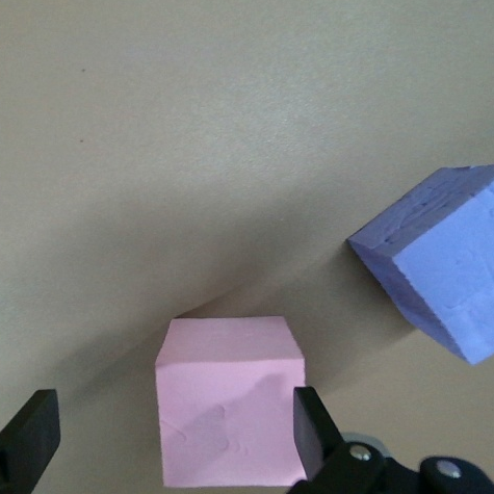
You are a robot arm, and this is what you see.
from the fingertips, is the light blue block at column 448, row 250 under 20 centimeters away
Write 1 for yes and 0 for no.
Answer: 1
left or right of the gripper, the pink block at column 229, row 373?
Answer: Right
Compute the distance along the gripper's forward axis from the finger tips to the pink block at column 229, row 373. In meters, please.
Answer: 0.007 meters
